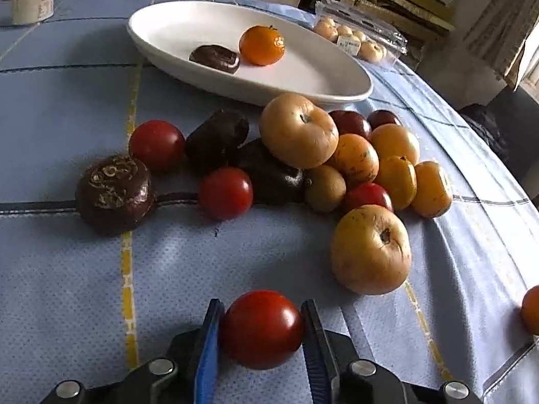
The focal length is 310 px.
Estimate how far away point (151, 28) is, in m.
0.258
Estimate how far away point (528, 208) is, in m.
0.351
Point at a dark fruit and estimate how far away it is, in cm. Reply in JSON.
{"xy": [214, 59], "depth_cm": 22.6}
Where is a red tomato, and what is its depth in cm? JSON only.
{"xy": [261, 329], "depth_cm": 10.4}
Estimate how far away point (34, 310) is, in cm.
10.4
